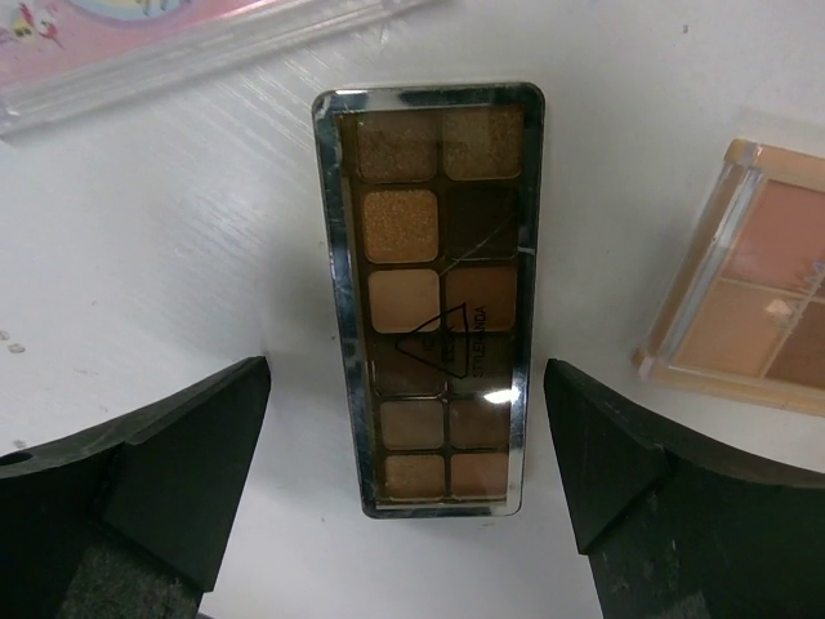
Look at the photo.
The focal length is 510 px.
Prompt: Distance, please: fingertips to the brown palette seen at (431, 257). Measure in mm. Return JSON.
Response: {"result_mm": 37}

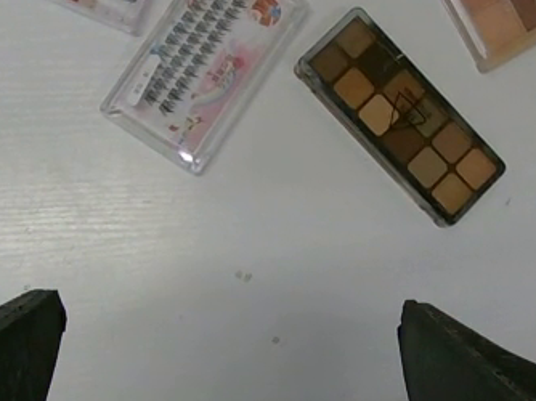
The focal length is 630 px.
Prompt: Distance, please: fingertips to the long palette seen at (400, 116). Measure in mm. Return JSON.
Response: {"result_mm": 251}

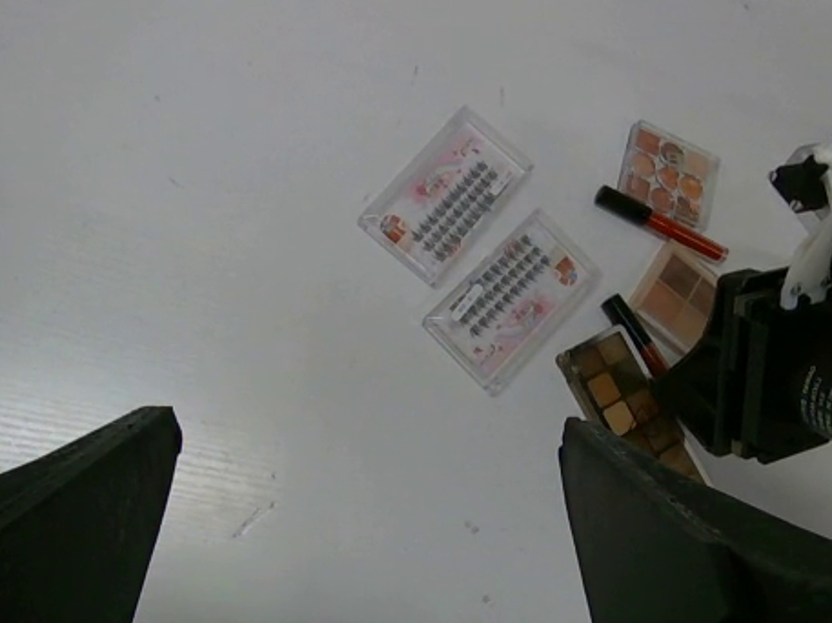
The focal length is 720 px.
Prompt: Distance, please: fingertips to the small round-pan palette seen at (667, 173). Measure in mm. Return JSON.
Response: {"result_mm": 446}

